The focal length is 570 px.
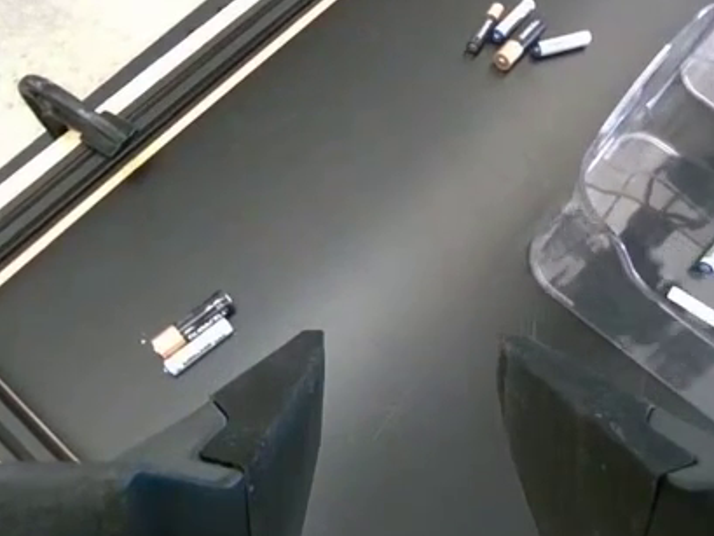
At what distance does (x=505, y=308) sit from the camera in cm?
34.8

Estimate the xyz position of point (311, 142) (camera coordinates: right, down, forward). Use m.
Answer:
(-0.030, -0.085, 0.380)

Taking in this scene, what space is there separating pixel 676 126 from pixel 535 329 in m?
0.188

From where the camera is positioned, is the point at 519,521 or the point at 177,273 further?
the point at 177,273

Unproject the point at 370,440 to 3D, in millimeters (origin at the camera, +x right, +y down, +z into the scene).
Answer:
(8, 98, 320)

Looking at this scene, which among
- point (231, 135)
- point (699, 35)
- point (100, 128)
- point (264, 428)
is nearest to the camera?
point (264, 428)

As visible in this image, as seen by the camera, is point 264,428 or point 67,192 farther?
point 67,192

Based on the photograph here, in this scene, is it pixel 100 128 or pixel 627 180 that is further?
pixel 627 180

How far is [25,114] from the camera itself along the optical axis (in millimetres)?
1364

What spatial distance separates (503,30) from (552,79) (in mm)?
50

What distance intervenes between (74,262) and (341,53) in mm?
229

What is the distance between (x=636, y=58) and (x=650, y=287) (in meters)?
0.179

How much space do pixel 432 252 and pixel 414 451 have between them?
121 mm

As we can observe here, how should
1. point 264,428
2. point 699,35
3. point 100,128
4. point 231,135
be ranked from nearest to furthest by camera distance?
point 264,428, point 699,35, point 100,128, point 231,135

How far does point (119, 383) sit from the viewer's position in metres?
0.324

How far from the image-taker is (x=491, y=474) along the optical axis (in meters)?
0.316

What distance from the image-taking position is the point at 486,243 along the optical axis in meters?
0.362

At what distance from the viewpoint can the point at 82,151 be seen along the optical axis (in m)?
0.349

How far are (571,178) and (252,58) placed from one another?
236 millimetres

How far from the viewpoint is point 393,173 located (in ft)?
1.232

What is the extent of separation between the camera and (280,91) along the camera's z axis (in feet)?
1.284

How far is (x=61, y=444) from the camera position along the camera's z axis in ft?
1.020

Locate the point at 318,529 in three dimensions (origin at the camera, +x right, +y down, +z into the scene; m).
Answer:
(-0.021, 0.141, 0.304)
